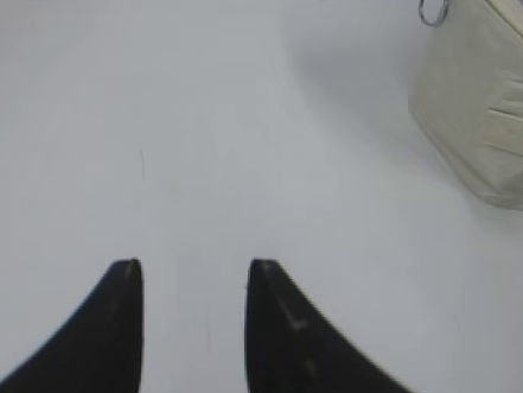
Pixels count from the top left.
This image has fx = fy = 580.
### How far does the bag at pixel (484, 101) sit from the gripper fingertips? Tell me briefly.
It's 380 millimeters.

